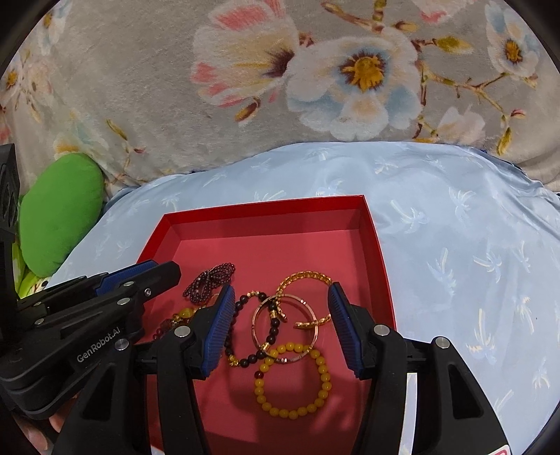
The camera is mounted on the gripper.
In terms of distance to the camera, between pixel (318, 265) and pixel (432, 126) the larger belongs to pixel (432, 126).
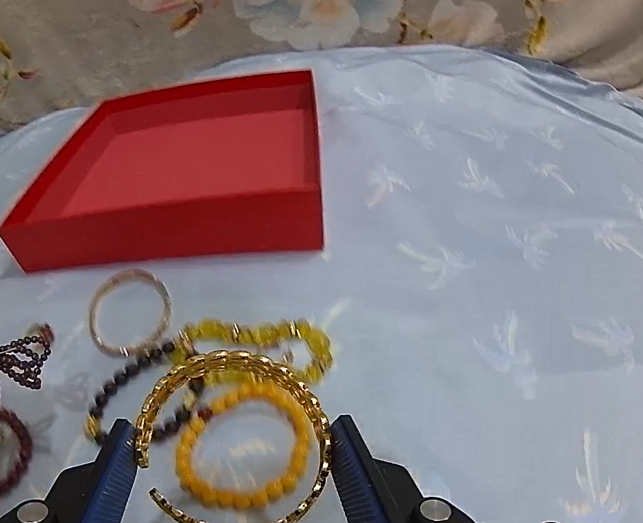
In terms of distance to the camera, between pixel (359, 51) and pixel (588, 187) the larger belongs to pixel (359, 51).
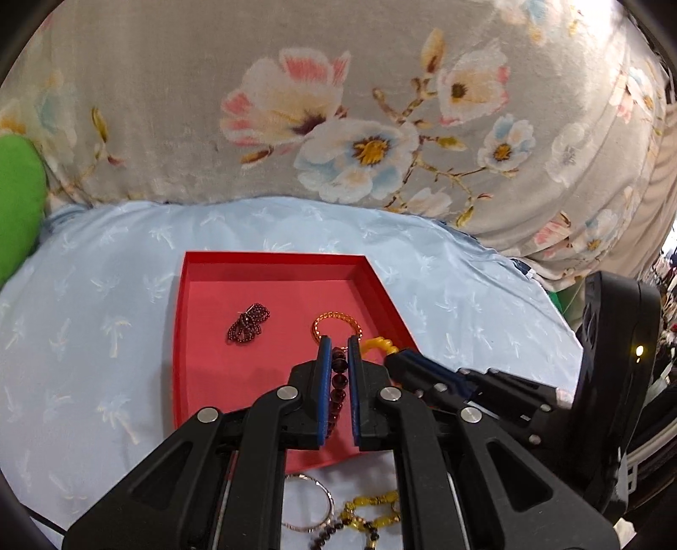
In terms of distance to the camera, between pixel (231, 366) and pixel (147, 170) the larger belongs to pixel (147, 170).
